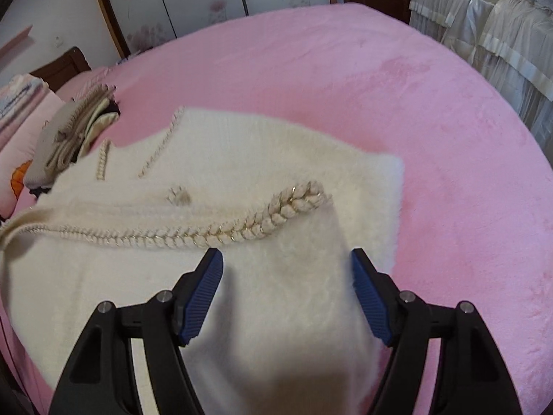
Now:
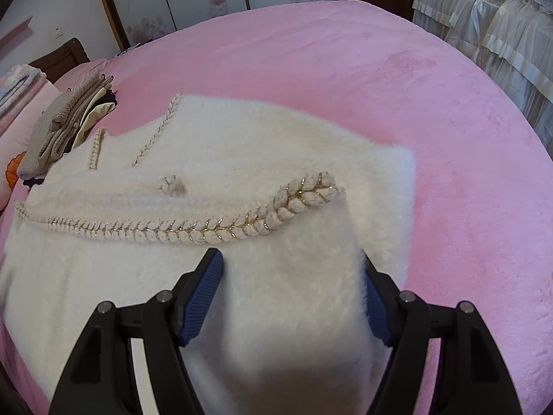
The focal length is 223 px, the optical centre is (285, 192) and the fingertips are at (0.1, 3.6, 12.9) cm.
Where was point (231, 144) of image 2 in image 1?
[233, 156]
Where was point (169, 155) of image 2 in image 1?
[175, 166]
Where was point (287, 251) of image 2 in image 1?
[281, 253]
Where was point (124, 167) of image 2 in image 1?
[131, 178]
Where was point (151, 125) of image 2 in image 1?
[155, 137]
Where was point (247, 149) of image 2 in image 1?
[247, 161]
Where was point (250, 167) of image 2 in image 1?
[250, 178]
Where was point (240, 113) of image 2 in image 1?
[241, 126]
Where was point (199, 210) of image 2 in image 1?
[202, 217]
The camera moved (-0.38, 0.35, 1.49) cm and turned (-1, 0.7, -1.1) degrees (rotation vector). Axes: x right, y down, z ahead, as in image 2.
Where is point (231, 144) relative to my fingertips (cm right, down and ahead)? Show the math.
In image 1: (233, 156)
Lens distortion: small
Corrected for the turn = (233, 156) rotated by (1, -0.7, 1.1) degrees = (231, 151)
Parallax in y = 151 - 144 = 7 px, too small to triangulate
Depth: about 18.7 cm
Right of the camera: about -4.6 cm
Down from the camera: about -4.2 cm
Offset = (right, down, depth) - fingertips = (-4.6, -4.2, 18.7) - (0.1, 3.6, 12.9) = (-4.7, -7.8, 5.8) cm
Between the fingers? no
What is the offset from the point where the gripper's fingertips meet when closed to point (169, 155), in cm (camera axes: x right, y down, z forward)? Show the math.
In image 1: (175, 166)
Lens distortion: too large to triangulate
Depth: about 19.7 cm
Right of the camera: about -11.4 cm
Down from the camera: about -3.7 cm
Offset = (right, down, depth) - fingertips = (-11.4, -3.7, 19.7) - (0.1, 3.6, 12.9) = (-11.5, -7.3, 6.8) cm
Between the fingers? no
